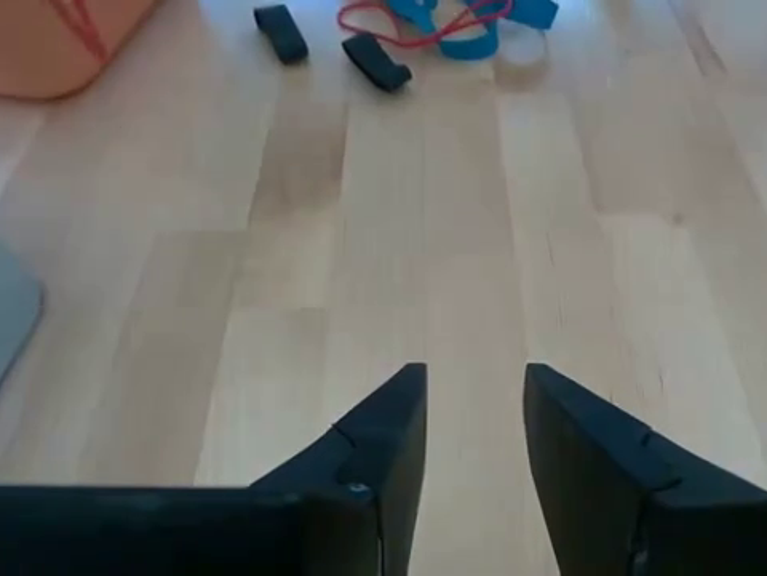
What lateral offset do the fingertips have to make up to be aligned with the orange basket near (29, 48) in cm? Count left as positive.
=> +23.7
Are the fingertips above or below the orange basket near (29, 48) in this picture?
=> below
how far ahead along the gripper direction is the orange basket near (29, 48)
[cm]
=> 21.9
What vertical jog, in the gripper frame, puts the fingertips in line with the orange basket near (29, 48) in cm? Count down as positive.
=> -8.6
